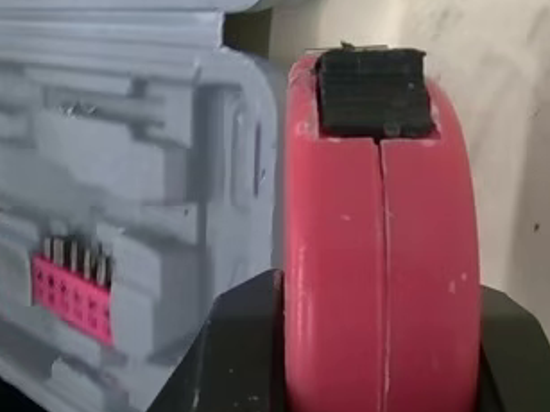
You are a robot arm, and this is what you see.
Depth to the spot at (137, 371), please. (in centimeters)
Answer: Maybe 21.4 centimeters.
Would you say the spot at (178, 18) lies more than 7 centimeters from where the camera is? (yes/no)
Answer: Yes
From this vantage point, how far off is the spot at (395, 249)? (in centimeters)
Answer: About 6.3 centimeters.
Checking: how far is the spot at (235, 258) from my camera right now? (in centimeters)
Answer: It's roughly 18.2 centimeters from the lens.
